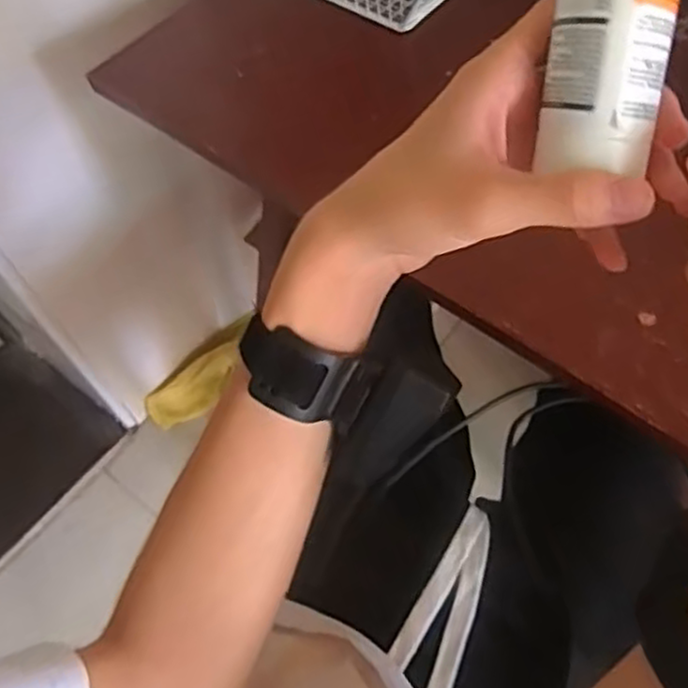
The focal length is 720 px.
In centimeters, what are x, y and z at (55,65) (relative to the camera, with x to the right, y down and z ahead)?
(-26.4, -25.8, 67.4)

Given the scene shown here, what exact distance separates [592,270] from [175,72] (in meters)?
0.377

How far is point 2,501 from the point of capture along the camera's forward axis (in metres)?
1.110

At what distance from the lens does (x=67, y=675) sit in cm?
33.6

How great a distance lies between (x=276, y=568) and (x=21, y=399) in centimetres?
94.2

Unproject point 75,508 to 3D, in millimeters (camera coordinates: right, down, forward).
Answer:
(-385, 235, 1114)

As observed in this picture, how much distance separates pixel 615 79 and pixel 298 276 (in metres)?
0.153

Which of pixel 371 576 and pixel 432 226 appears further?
pixel 371 576

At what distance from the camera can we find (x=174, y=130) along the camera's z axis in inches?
24.09

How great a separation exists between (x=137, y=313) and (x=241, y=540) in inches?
27.50

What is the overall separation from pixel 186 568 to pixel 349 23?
18.19 inches

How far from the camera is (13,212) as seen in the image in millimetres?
770

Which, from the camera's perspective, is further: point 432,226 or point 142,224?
point 142,224

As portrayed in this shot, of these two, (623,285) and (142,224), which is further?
(142,224)

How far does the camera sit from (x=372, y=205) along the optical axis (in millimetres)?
296

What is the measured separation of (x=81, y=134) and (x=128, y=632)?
20.81 inches

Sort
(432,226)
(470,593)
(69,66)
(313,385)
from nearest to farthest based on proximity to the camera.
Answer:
1. (432,226)
2. (313,385)
3. (470,593)
4. (69,66)

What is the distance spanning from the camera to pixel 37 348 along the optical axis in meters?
1.171

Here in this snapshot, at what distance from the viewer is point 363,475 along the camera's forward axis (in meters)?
0.352

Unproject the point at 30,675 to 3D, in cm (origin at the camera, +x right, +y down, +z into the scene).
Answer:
(-13.1, 13.8, 33.1)

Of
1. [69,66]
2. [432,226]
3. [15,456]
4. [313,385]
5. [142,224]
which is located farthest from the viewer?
[15,456]

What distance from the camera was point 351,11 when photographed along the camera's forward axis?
0.618 meters

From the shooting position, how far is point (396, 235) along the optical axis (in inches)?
11.59
